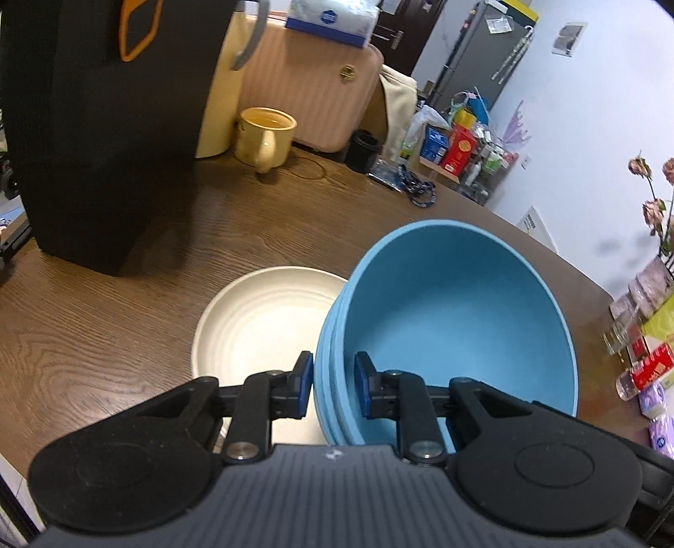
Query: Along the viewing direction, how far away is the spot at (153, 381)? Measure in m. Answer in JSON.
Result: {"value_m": 0.24}
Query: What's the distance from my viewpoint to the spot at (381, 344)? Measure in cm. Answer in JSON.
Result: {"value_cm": 19}
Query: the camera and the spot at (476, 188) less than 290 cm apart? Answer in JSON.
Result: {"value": true}
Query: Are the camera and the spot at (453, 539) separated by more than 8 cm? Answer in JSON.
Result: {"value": false}
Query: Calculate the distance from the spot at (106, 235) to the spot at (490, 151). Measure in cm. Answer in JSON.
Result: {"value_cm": 219}
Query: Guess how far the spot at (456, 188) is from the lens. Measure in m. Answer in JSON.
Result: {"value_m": 2.12}
